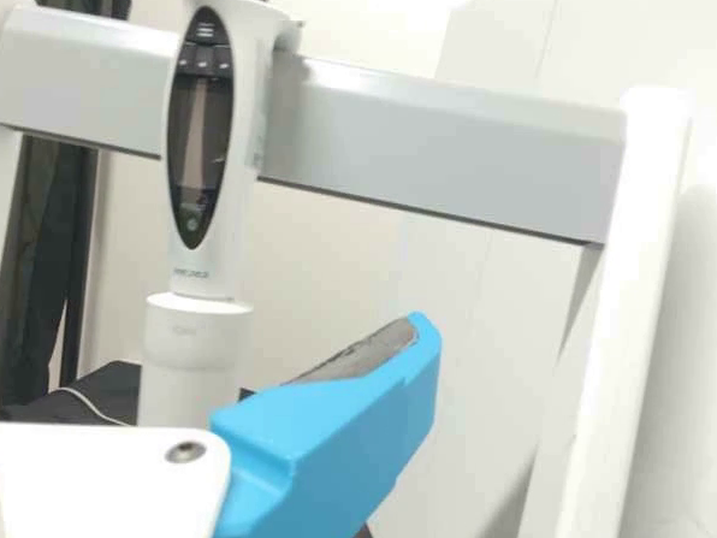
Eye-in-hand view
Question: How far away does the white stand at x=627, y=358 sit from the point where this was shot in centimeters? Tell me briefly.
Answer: 18 cm, roughly.

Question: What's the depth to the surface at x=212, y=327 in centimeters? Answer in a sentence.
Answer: Its depth is about 18 cm.

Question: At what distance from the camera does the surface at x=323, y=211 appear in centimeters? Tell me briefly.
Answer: Around 97 cm.

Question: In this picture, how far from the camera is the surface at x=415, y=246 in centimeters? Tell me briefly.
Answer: About 45 cm.

